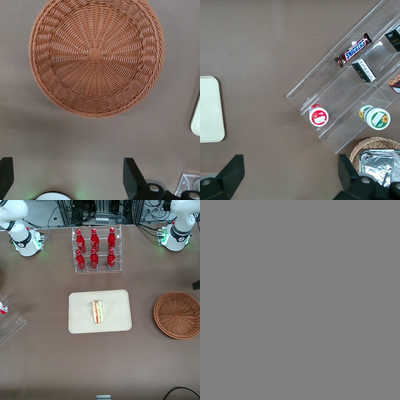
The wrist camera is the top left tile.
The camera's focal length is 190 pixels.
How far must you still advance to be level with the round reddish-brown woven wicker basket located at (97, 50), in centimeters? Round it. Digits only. 30
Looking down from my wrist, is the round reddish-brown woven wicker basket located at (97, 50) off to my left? no
